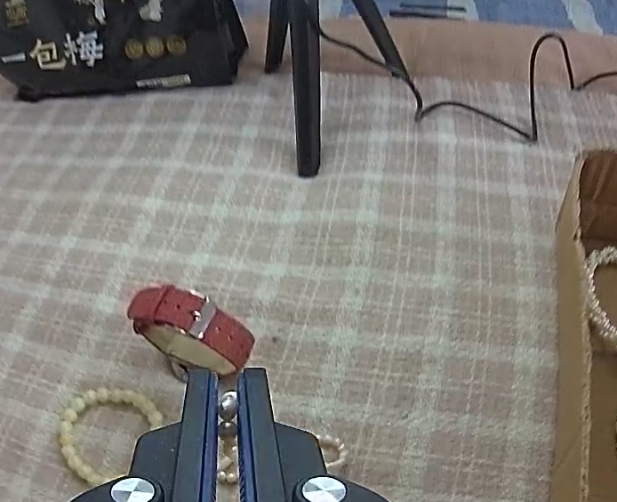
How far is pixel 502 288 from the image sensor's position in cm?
28.3

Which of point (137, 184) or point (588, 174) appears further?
point (137, 184)

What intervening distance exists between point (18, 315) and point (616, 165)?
35.4 centimetres

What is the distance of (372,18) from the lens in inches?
14.42

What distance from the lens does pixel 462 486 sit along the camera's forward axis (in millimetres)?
219

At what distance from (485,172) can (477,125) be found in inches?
1.82

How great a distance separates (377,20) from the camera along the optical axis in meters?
0.37

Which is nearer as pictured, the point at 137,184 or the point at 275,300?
the point at 275,300

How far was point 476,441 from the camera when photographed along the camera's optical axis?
232 mm

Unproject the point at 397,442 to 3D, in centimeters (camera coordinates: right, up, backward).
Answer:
(4.2, -8.6, -23.6)

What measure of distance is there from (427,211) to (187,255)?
145 millimetres

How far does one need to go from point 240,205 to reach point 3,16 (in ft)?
0.95

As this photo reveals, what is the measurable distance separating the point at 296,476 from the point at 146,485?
0.03 meters

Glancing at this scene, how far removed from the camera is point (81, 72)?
0.42 m

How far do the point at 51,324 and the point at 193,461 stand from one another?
0.25 metres

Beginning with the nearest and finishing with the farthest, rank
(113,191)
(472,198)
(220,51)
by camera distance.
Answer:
(472,198), (113,191), (220,51)

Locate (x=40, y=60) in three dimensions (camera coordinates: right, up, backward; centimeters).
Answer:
(-23.0, 16.8, -41.5)

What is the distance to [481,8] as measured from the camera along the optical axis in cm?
51.0

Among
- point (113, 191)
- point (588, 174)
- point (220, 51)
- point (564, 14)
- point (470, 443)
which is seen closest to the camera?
point (470, 443)

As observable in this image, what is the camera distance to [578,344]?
202 mm

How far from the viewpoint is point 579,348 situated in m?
0.20

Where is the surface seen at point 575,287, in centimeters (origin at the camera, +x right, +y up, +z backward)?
(11.8, -1.6, -21.9)

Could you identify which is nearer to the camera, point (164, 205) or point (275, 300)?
point (275, 300)
